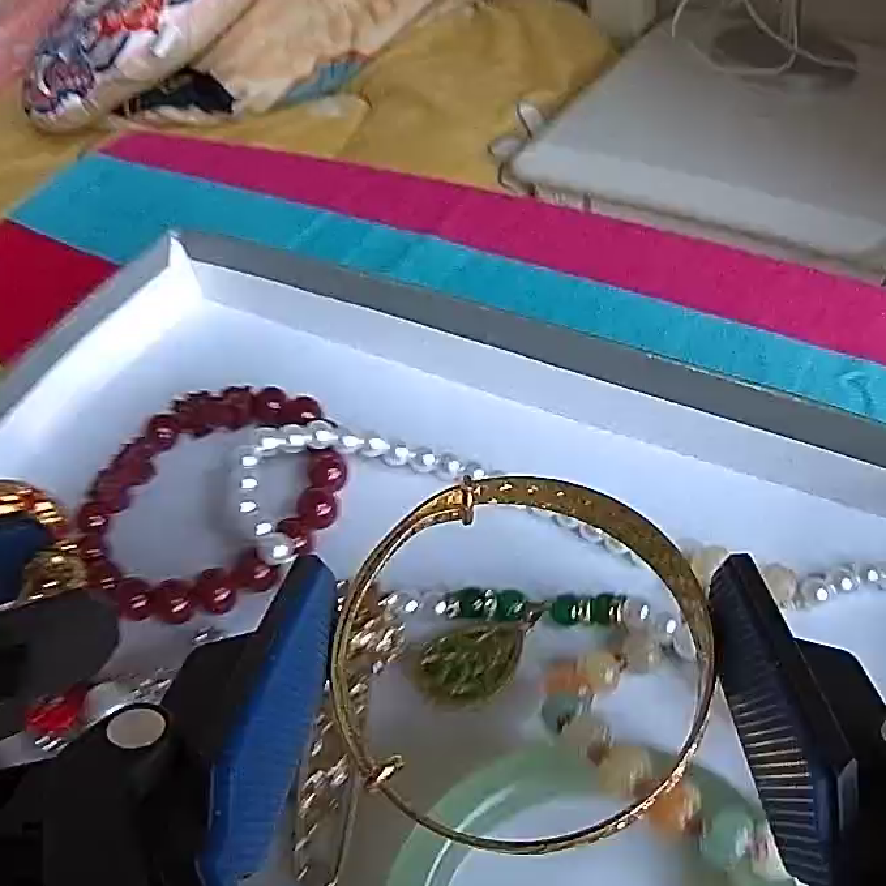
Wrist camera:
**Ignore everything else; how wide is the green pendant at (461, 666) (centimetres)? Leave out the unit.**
2.5

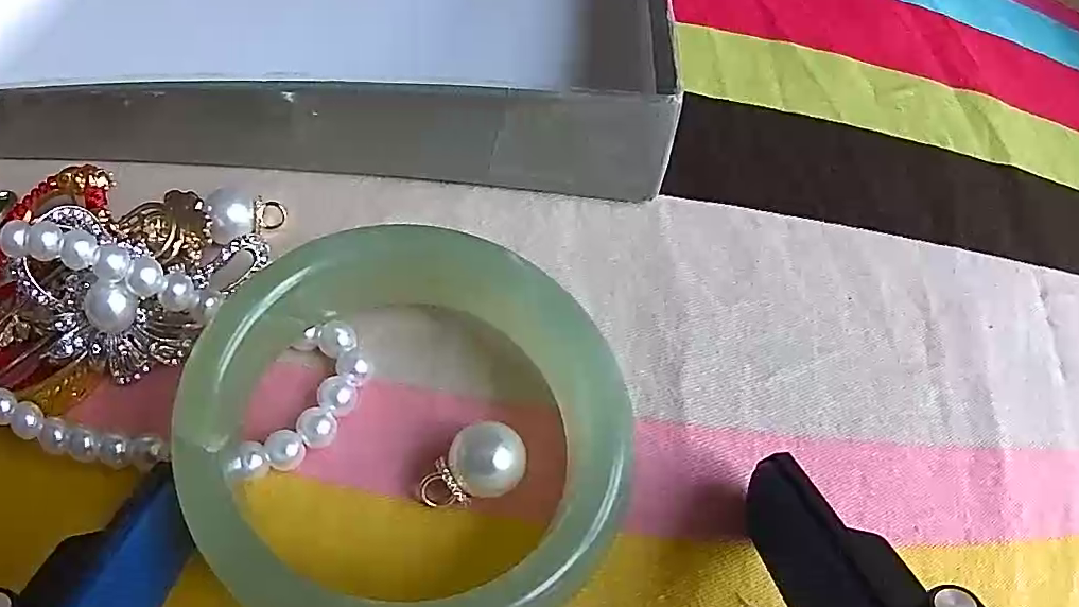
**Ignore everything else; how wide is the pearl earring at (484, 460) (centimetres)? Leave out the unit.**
1.2

